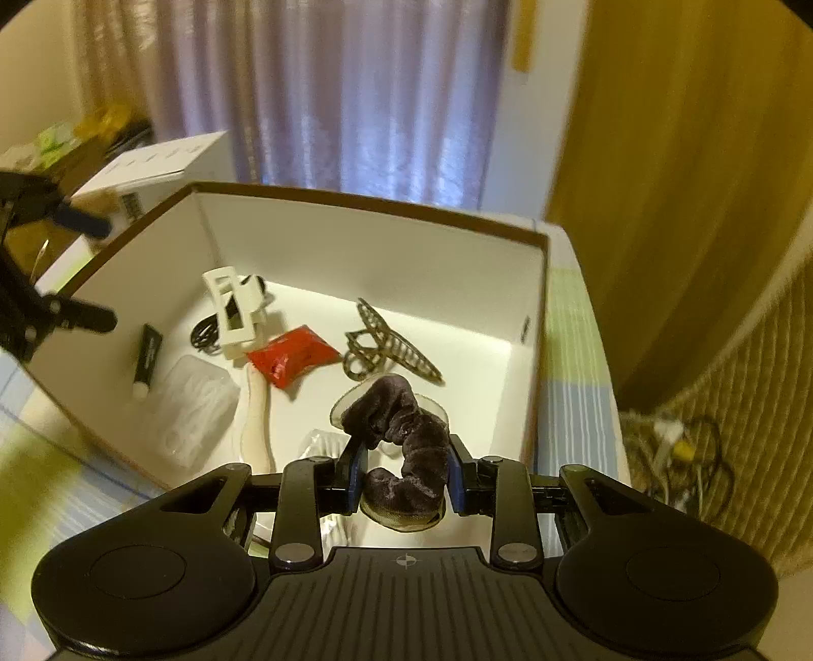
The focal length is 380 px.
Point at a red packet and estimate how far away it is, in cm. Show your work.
Position in the image: (292, 353)
Edge pixels: (262, 373), (325, 341)
Size in pixels = √((325 - 262)² + (373 - 341)²) = 71 px
True size ≈ 5.8 cm
Distance = focal length × true size / size in pixels = 380 × 5.8 / 71 = 31.0 cm
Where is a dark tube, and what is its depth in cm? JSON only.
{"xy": [148, 358], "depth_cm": 29.4}
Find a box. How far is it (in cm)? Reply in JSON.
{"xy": [355, 244], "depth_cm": 31.3}
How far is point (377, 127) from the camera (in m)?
1.178
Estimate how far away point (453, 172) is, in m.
1.268
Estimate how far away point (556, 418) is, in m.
0.292
